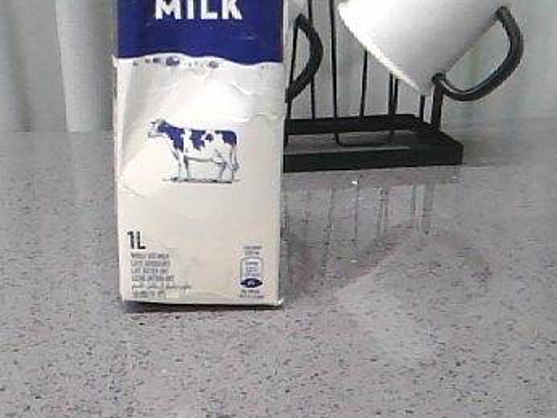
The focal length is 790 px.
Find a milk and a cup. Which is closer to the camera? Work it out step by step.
Milk: at (200, 31), depth ≈ 32.0 cm
Cup: at (416, 15), depth ≈ 52.6 cm
Comparison: 32.0 < 52.6
Closer to the camera: milk
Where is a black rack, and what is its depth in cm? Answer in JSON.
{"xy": [337, 139], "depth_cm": 67.7}
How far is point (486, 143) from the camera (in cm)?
65.7
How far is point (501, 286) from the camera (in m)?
0.386
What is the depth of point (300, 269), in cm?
41.6
